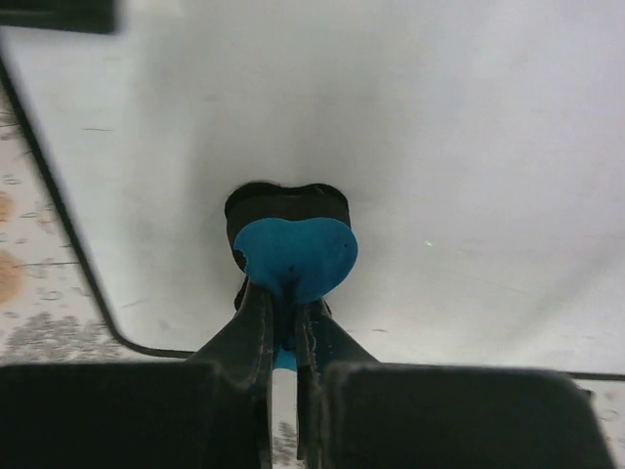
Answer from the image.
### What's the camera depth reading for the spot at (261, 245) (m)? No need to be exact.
Around 0.12 m.

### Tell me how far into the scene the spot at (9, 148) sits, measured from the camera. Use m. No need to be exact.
It's roughly 0.23 m from the lens.

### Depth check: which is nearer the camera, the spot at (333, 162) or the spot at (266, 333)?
The spot at (266, 333) sits closer.

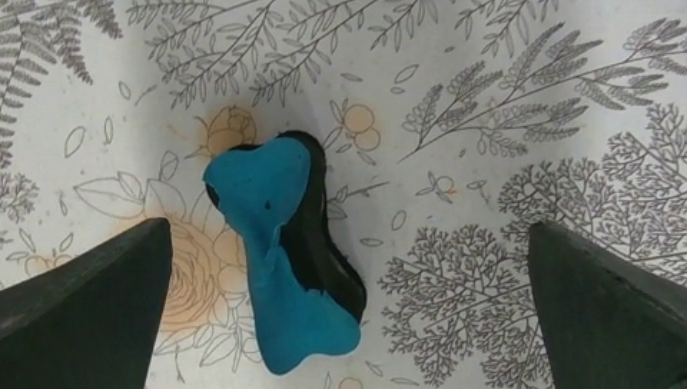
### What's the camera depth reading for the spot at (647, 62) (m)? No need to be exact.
Around 0.20 m.

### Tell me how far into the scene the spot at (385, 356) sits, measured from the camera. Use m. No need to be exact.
It's roughly 0.23 m from the lens.

